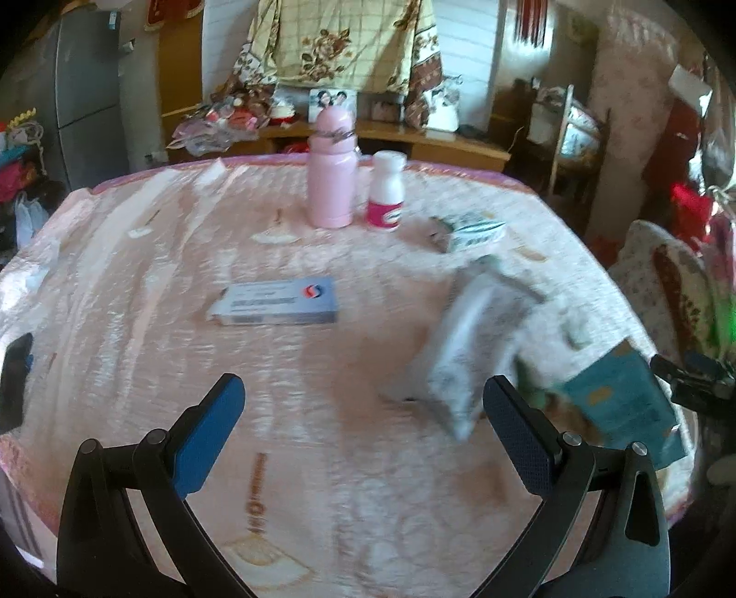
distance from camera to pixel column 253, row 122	110.5 cm.
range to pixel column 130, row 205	40.0 cm.
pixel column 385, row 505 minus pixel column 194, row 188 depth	-32.1 cm.
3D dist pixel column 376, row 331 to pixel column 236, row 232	25.3 cm.
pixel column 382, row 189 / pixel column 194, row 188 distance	40.1 cm.
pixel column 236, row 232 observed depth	36.6 cm.
